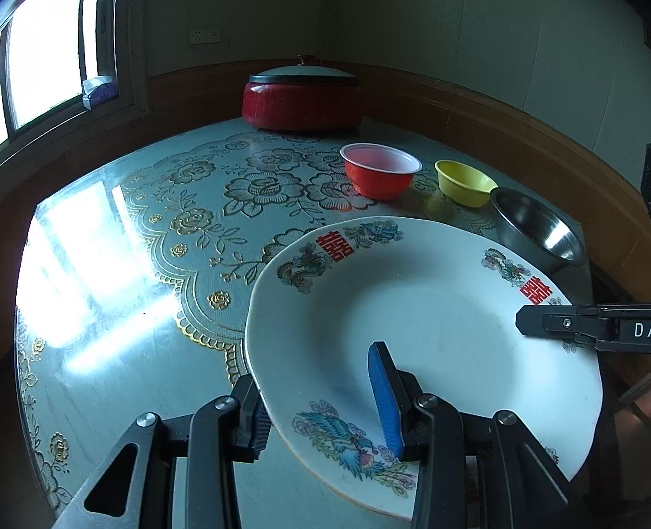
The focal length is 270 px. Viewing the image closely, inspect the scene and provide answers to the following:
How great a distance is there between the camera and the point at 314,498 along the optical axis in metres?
0.121

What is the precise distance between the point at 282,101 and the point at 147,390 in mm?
588

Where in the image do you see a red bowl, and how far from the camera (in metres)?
(381, 175), 0.327 metres

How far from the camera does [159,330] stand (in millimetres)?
200

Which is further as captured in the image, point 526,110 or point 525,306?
point 526,110

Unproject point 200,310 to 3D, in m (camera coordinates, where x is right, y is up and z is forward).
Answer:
(-0.110, -0.040, 0.220)

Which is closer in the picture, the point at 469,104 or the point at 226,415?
the point at 226,415

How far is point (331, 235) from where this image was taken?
17.0 cm

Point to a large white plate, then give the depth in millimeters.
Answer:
[415, 324], 149 millimeters

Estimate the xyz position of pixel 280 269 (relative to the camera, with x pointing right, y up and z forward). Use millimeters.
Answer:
(-23, -3, 141)

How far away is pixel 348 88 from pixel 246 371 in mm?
631

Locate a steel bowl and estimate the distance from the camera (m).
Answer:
(534, 228), 0.344 m

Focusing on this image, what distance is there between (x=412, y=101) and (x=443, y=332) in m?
1.497

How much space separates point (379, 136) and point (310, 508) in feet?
2.356

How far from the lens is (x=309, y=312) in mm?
134

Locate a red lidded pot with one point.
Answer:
[303, 98]

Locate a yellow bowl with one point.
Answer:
[464,182]

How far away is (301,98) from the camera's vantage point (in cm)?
52.2

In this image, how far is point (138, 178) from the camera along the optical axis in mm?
414

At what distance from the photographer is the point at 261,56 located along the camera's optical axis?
1.148 meters

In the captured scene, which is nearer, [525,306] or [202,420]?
[202,420]

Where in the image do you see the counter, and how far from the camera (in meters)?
[151,235], 0.292 meters

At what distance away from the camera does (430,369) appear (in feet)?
0.430
